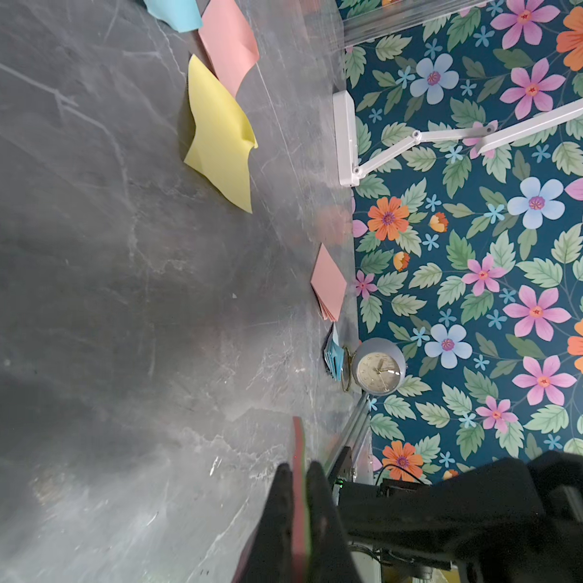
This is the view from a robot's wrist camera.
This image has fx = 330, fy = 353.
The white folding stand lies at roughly 22.3 inches from the camera.
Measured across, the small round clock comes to 3.3 inches.
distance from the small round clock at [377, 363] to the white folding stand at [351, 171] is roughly 12.2 inches
